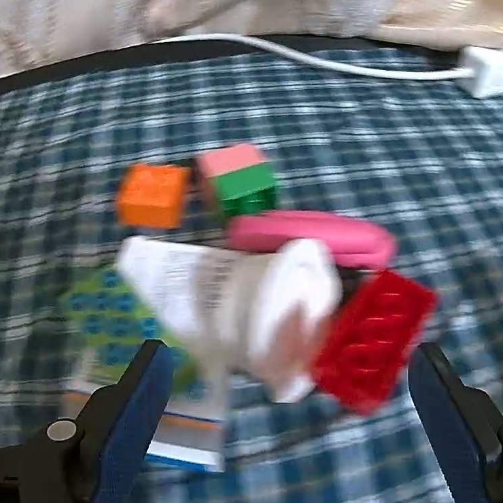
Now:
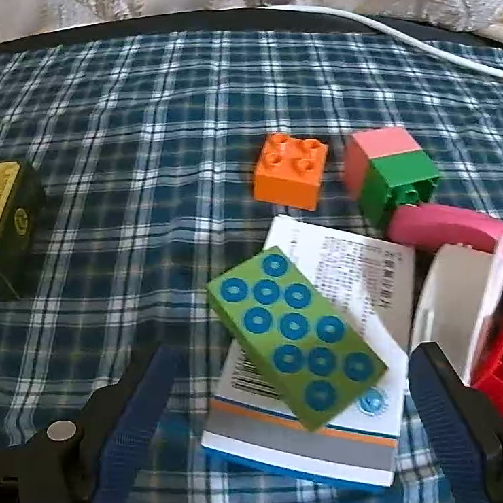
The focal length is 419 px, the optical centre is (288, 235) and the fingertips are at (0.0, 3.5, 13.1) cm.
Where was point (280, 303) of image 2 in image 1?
[110, 310]
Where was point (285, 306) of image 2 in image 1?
[115, 311]
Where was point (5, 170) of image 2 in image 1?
out of view
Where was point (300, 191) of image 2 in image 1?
[157, 213]
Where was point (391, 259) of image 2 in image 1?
[226, 265]
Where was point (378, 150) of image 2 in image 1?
[224, 167]
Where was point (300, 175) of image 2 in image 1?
[156, 198]
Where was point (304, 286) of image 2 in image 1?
[133, 294]
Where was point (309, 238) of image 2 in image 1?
[155, 254]
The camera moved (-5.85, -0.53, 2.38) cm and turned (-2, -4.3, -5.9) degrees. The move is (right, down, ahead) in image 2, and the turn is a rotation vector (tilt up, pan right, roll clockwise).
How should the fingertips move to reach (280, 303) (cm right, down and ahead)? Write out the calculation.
In image 1: (110, 310)
Lens distortion: too large to triangulate
Depth by eye ≈ 13.7 cm
Right of the camera = (x - centre x) × depth / focal length = (280 - 288) × 13.7 / 419 = -0.3 cm
Down from the camera = (y - centre y) × depth / focal length = (303 - 235) × 13.7 / 419 = 2.2 cm
From the fingertips = (right, down, depth) - fingertips = (-0.3, 2.2, 13.7) - (0.0, 3.5, 13.1) = (-0.3, -1.3, 0.6) cm
Between the fingers? maybe
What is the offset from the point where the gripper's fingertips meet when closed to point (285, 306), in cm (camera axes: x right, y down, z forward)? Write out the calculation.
In image 1: (115, 311)
Lens distortion: too large to triangulate
Depth by eye ≈ 13.7 cm
Right of the camera = (x - centre x) × depth / focal length = (285 - 288) × 13.7 / 419 = -0.1 cm
Down from the camera = (y - centre y) × depth / focal length = (306 - 235) × 13.7 / 419 = 2.3 cm
From the fingertips = (right, down, depth) - fingertips = (-0.1, 2.3, 13.7) - (0.0, 3.5, 13.1) = (-0.1, -1.2, 0.6) cm
Between the fingers? maybe
